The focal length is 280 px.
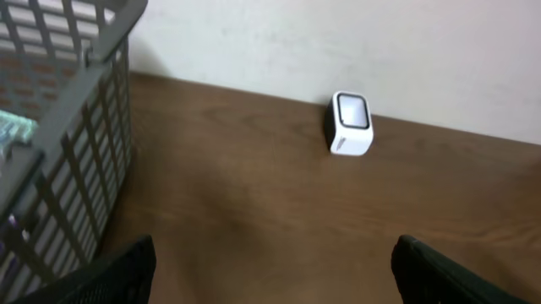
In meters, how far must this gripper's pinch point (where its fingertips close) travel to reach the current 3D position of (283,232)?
0.371

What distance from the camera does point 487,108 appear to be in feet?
2.404

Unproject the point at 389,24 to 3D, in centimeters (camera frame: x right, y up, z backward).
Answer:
(23.4, 25.6, -54.8)

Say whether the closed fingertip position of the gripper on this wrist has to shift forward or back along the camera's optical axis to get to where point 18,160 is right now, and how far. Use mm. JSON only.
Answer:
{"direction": "forward", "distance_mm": 43}

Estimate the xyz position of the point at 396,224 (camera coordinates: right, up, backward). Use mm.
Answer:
(238, -138, -524)

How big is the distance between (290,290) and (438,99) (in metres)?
0.605

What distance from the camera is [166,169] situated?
473mm

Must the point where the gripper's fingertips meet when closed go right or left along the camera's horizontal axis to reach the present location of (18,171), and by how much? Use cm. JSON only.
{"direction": "left", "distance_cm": 12.6}

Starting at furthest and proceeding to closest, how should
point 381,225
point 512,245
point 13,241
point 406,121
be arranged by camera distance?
point 406,121 → point 512,245 → point 381,225 → point 13,241

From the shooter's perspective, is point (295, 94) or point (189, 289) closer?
point (189, 289)

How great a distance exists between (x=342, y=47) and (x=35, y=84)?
0.532 m

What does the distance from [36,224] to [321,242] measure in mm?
380

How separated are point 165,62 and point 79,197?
419mm

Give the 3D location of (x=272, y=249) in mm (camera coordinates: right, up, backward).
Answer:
(0, -153, -430)

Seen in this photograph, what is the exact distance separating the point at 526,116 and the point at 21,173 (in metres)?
1.055

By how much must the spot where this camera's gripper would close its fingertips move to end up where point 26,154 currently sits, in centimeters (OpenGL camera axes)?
(-12.7, 3.3, -4.6)

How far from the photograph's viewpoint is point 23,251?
174 millimetres

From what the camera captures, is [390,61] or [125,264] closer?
[125,264]

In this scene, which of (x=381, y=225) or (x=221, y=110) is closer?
(x=381, y=225)

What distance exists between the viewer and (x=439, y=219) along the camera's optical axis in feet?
1.835

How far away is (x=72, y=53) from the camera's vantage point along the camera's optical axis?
0.347 m

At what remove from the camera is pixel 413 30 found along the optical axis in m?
0.558

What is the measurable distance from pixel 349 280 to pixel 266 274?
13.3 cm

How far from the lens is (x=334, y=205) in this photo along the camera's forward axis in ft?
1.686

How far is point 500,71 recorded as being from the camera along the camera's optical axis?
644mm

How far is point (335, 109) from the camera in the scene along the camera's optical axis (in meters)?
0.576

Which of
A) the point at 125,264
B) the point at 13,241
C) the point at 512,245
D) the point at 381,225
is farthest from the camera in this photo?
the point at 512,245
